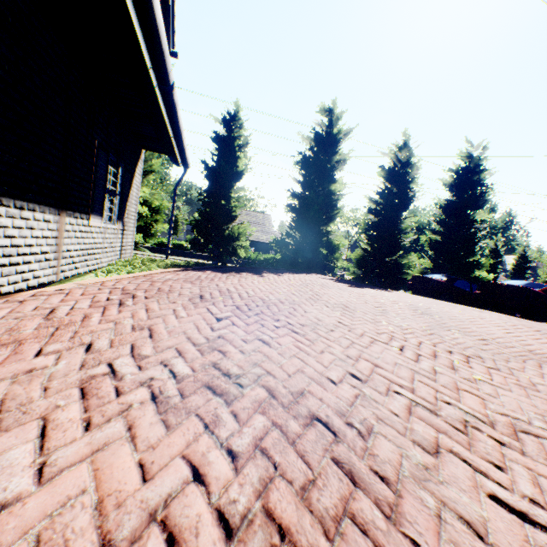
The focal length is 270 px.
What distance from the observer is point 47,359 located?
2135 mm

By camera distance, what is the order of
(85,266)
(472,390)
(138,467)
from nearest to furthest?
(138,467)
(472,390)
(85,266)

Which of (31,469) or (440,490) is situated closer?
(31,469)

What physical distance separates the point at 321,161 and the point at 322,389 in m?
15.7

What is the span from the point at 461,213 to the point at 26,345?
23.1 metres

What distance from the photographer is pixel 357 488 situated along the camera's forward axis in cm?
138

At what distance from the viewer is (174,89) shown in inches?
172

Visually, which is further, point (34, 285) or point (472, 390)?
point (34, 285)

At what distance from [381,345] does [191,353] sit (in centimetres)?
253

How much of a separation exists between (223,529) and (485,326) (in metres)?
6.49

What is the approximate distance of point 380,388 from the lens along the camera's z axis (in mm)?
2490

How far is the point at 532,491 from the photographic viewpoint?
1.54 metres

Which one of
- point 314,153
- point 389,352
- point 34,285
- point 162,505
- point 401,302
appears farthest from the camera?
point 314,153

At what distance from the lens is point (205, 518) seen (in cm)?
113

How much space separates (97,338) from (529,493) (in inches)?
133

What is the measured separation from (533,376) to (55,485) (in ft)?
15.6

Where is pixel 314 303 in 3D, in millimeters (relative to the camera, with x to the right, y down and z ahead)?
(845, 631, 5691)

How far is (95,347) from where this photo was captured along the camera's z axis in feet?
8.04

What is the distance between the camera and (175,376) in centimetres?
217

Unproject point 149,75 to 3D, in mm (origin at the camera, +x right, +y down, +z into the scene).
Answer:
(-1800, -2864, 3959)

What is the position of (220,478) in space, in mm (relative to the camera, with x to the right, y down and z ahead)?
(-255, 992, 1325)

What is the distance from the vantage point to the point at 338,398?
2207 mm

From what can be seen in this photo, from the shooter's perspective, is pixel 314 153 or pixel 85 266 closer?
pixel 85 266
